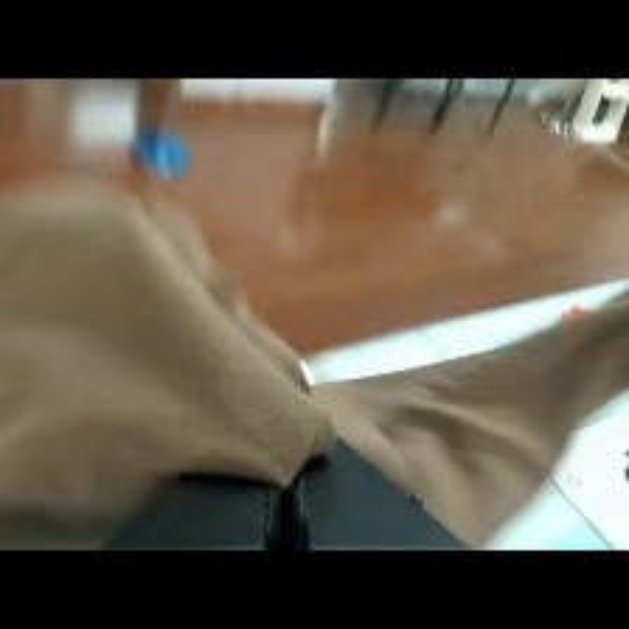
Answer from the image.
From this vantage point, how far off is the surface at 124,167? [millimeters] About 1205 millimeters
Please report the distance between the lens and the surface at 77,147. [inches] About 47.2 inches
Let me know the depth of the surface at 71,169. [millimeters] About 1142 millimeters
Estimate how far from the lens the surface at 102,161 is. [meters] About 1.193 meters
